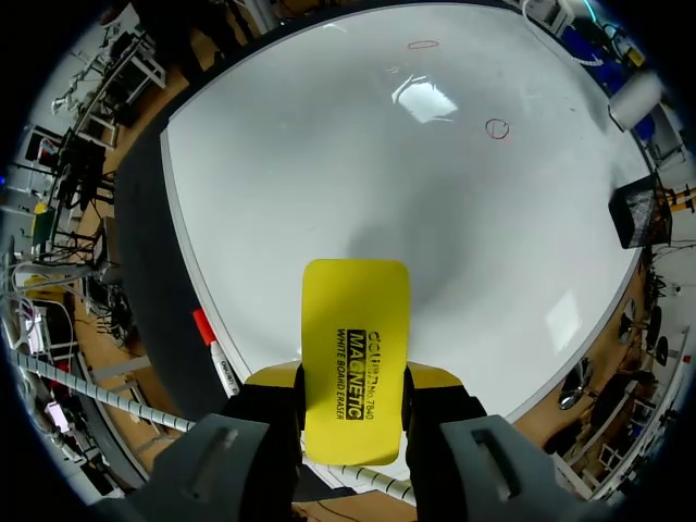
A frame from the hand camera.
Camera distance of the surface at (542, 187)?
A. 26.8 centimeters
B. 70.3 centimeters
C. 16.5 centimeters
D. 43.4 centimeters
C. 16.5 centimeters
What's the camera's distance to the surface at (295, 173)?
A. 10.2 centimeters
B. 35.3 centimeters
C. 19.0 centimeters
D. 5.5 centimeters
C. 19.0 centimeters
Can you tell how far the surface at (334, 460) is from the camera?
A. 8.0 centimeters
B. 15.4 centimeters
A. 8.0 centimeters
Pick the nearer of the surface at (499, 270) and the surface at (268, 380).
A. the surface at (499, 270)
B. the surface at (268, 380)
B. the surface at (268, 380)
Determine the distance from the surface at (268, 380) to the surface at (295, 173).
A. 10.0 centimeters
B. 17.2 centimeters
B. 17.2 centimeters
